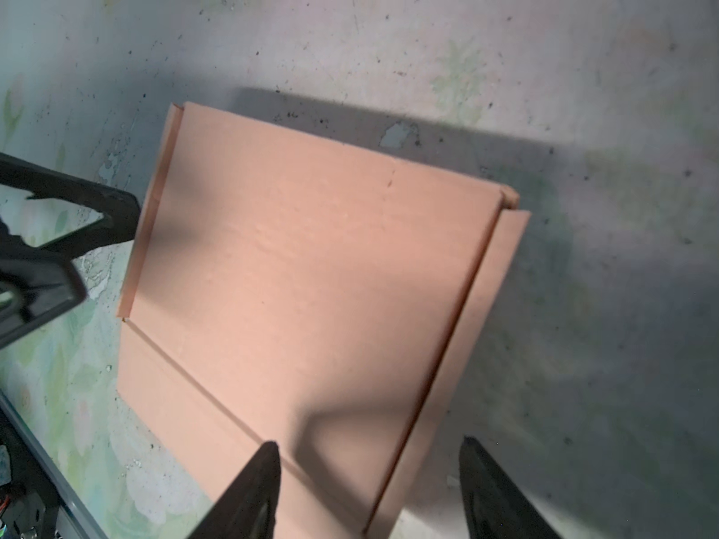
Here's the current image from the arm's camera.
Prompt: Of the spot at pixel (441,466) and the spot at pixel (676,243), is the latter farther from the camera?
Response: nope

Prompt: What's the range from the camera to the spot at pixel (117,209) (cm)?
Response: 15.3

Prompt: Which is further off, the spot at pixel (560,203) or the spot at pixel (433,154)?
Response: spot at pixel (433,154)

Prompt: What's the depth to the spot at pixel (633,272) (cm)?
Response: 9.7

